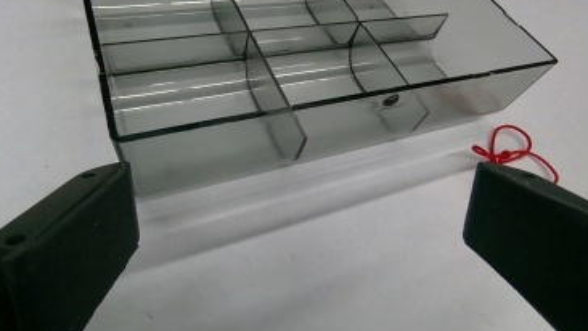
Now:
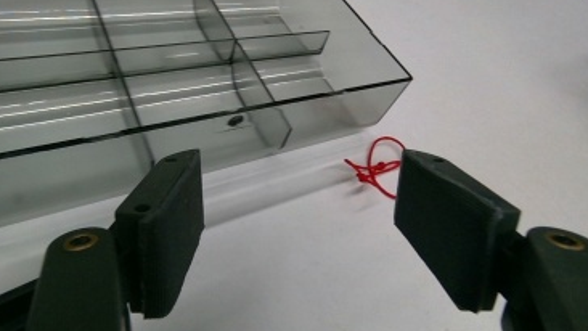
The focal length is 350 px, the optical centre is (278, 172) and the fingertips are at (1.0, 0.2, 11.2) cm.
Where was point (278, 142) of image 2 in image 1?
[409, 126]
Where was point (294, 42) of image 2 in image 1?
[404, 27]
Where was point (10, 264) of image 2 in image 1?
[169, 234]
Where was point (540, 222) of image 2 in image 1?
out of view
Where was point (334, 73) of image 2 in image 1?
[448, 58]
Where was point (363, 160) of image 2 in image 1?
[486, 148]
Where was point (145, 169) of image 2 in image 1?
[279, 150]
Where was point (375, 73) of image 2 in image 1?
[503, 57]
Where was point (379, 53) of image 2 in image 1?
[515, 35]
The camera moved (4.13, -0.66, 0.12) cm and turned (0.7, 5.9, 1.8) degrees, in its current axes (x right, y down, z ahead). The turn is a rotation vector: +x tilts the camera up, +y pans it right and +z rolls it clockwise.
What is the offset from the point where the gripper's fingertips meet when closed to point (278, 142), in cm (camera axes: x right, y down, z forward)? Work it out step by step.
Match in image 1: (409, 126)
Lens distortion: small
Without the rotation = (409, 126) rotated by (-0.7, -5.9, -1.8) degrees = (368, 128)
Parallax in x = 368 - 278 = 90 px
Pixels from centre = 368 - 278 = 90 px
Depth = (focal length * move right - pixels from centre * move ahead) / parallax = (350 * 4.13 - 90 * 0.12) / 90 = (1445.5 - 10.8) / 90 = 1434.7 / 90 = 15.9 cm
Right of the camera = (x - centre x) * depth / focal length = (278 - 278) * 15.9 / 350 = 0.0 cm
Down from the camera = (y - centre y) * depth / focal length = (142 - 172) * 15.9 / 350 = -1.4 cm
Offset = (right, down, depth) - fingertips = (0.0, -1.4, 15.9) - (1.0, 0.2, 11.2) = (-1.0, -1.6, 4.7) cm
Between the fingers? no
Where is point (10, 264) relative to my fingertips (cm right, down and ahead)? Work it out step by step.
Match in image 1: (169, 234)
Lens distortion: small
Without the rotation = (169, 234) rotated by (-0.7, -5.9, -1.8) degrees = (130, 245)
Parallax in x = 130 - 10 = 120 px
Pixels from centre = 130 - 278 = -148 px
Depth = (focal length * move right - pixels from centre * move ahead) / parallax = (350 * 4.13 - (-148) * 0.12) / 120 = (1445.5 - (-17.76)) / 120 = 1463.26 / 120 = 12.2 cm
Right of the camera = (x - centre x) * depth / focal length = (10 - 278) * 12.2 / 350 = -9.3 cm
Down from the camera = (y - centre y) * depth / focal length = (264 - 172) * 12.2 / 350 = 3.2 cm
Offset = (right, down, depth) - fingertips = (-9.3, 3.2, 12.2) - (1.0, 0.2, 11.2) = (-10.3, 3.0, 1.0) cm
Between the fingers? no
